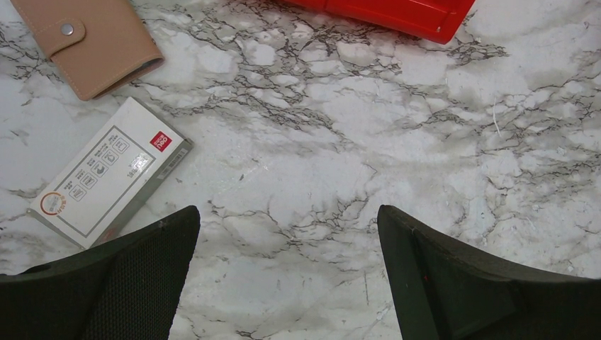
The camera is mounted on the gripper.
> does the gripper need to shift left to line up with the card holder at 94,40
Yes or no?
Yes
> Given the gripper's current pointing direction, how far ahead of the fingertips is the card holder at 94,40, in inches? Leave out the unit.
6.6
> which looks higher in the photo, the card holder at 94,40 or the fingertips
The card holder at 94,40
